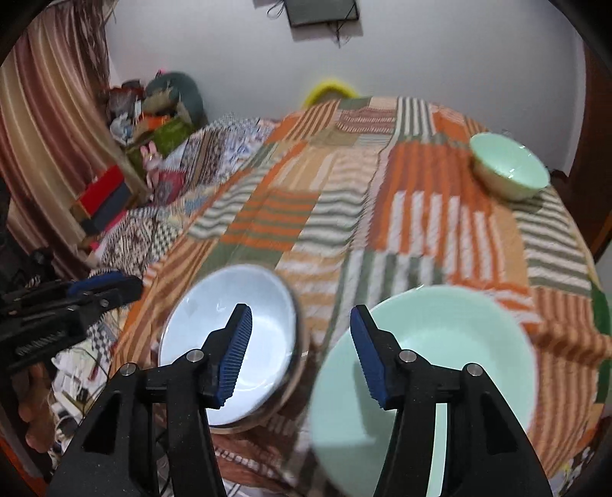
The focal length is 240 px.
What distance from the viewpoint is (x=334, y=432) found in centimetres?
13.3

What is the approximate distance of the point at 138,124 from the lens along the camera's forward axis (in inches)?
40.72

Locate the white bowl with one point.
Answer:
(267,338)

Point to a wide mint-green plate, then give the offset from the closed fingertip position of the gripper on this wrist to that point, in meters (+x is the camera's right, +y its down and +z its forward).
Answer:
(440, 352), offset (0.112, 0.042, 0.024)

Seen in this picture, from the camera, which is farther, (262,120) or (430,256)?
(262,120)

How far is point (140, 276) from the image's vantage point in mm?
580

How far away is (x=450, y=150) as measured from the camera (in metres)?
0.305

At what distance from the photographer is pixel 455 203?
0.234 meters

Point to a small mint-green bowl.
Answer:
[509, 166]

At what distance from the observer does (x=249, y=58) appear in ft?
3.536

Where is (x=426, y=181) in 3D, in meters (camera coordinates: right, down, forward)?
(0.171, -0.098, 0.275)

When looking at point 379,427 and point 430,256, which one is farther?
point 430,256

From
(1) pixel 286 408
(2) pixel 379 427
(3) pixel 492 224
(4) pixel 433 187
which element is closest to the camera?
(2) pixel 379 427

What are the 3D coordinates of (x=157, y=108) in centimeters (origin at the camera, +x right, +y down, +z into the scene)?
(-98.8, -101.5, 118.9)

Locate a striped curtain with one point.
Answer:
(46, 126)

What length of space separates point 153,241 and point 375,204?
0.591 m

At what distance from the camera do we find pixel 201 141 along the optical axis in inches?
32.12

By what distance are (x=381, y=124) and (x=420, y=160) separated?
0.947ft

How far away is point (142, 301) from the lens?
12.44 inches

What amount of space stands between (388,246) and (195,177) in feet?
2.693

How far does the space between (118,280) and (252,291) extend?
0.116 m
